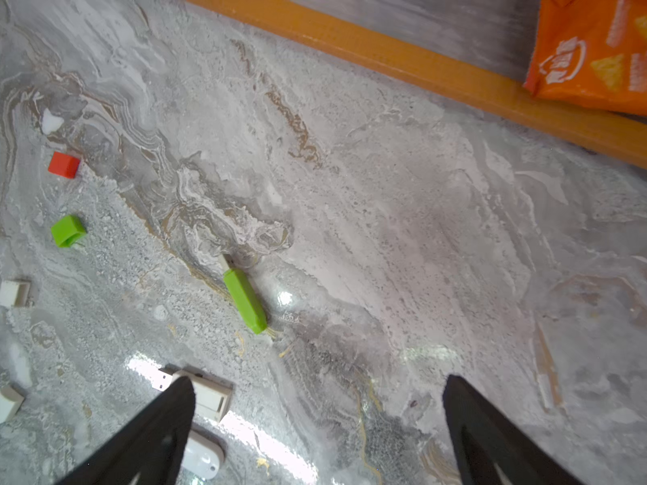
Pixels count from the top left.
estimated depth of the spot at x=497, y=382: 18.0 cm
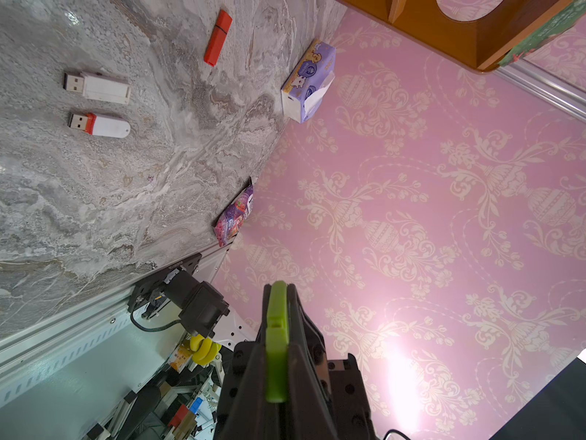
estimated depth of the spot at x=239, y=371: 18.4 cm
